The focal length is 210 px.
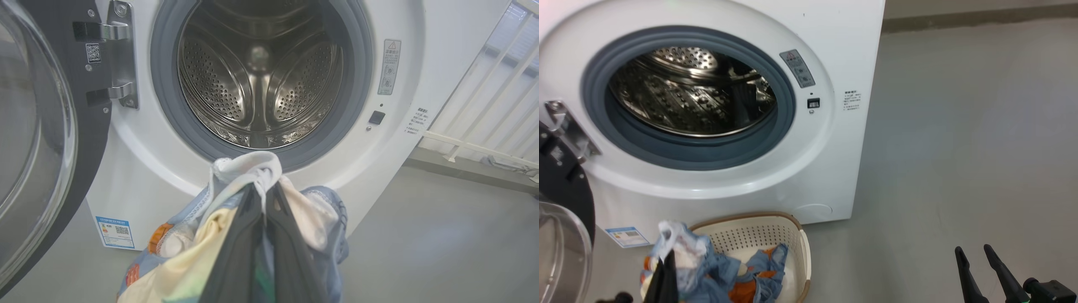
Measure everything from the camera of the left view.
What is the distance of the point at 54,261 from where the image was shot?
0.42 m

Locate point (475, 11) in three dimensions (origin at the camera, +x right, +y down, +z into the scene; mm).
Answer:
(281, -184, 258)

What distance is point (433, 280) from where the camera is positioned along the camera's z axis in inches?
24.35

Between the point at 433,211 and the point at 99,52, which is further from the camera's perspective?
the point at 433,211

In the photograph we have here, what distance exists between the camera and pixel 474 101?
1192 mm

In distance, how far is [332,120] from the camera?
0.38 m

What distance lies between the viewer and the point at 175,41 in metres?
0.27

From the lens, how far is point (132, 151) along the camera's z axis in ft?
1.09

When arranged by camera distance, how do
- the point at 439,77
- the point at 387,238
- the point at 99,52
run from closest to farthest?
the point at 99,52
the point at 439,77
the point at 387,238

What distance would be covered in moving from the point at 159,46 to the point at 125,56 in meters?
0.05

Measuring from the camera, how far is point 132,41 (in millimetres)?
261

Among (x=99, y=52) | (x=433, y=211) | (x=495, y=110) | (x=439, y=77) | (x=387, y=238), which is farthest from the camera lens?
(x=495, y=110)

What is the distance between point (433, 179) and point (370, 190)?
3.718 ft

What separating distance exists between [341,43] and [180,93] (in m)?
0.27

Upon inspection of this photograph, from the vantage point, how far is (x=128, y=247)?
0.47 metres

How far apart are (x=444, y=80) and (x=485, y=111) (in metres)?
1.43

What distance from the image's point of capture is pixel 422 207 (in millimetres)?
944

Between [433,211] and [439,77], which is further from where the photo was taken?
[433,211]

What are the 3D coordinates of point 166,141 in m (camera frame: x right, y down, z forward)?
(-0.176, -0.008, 0.350)

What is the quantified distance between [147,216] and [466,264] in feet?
3.46

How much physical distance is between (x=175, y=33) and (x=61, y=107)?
16.8 centimetres

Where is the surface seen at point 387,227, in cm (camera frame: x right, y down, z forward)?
(44.9, 31.4, 77.4)
